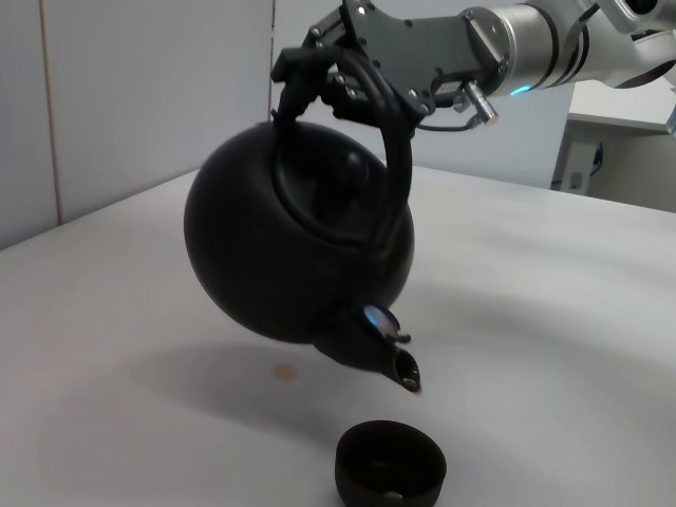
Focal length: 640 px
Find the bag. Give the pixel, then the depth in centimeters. I can't spot any bag.
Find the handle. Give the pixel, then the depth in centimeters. (393, 137), 30.0 centimetres
